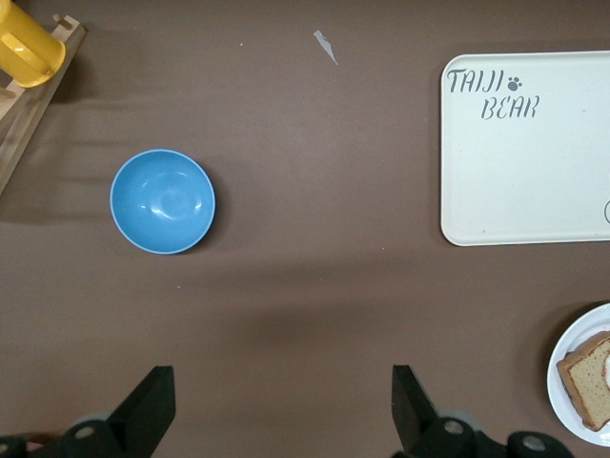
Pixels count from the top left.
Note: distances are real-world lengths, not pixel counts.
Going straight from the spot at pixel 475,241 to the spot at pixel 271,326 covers 32.2 cm.
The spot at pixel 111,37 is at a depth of 49.6 cm.
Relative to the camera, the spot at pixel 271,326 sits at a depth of 54.3 cm.
